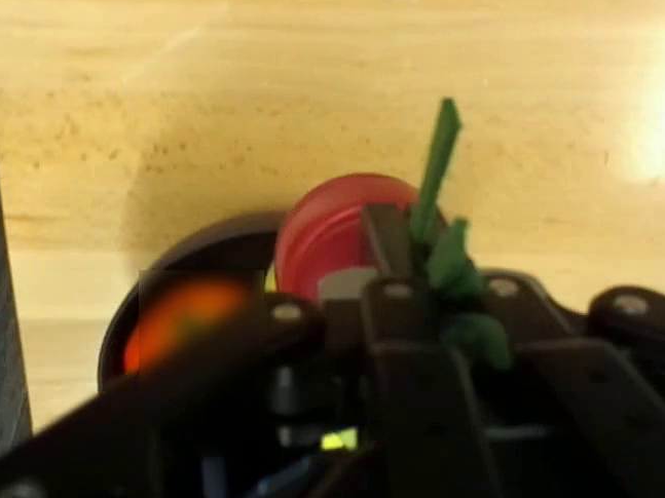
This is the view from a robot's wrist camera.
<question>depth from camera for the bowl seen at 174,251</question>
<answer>36.3 centimetres.</answer>
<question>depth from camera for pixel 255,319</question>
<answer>12.2 centimetres.</answer>
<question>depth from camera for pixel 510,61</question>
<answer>35.7 centimetres.</answer>
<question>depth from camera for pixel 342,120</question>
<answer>36.2 centimetres.</answer>
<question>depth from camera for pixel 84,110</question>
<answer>35.2 centimetres.</answer>
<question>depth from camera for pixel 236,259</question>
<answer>36.3 centimetres.</answer>
